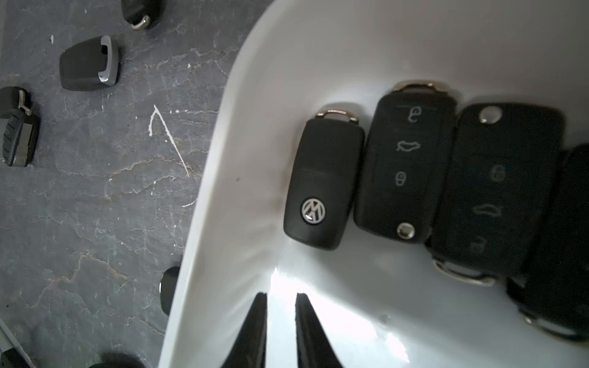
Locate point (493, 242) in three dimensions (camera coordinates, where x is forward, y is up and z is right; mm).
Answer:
(78, -21, 80)

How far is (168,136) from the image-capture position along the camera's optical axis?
171 mm

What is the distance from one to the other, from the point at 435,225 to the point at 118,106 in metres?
0.261

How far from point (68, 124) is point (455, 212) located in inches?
13.86

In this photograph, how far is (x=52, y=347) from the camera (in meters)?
0.247

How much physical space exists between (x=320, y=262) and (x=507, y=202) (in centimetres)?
8.3

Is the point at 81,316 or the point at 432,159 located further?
the point at 81,316

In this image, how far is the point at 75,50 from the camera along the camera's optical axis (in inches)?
7.81

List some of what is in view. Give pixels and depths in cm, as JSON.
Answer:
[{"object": "black car keys", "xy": [321, 191], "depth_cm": 10.4}, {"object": "white rounded plastic storage box", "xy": [220, 165], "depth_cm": 7.3}]

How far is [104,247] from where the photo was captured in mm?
207

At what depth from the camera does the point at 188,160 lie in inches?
6.42

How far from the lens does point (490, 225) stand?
0.078 metres

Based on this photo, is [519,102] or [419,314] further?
[419,314]

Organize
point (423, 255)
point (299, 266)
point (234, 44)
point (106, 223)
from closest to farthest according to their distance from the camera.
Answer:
point (423, 255) → point (299, 266) → point (234, 44) → point (106, 223)

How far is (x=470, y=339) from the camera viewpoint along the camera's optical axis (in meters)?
0.092

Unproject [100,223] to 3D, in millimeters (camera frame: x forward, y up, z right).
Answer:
(209, -37, -185)

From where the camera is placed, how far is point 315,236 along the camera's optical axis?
0.345ft

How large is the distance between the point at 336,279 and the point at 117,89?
0.808ft
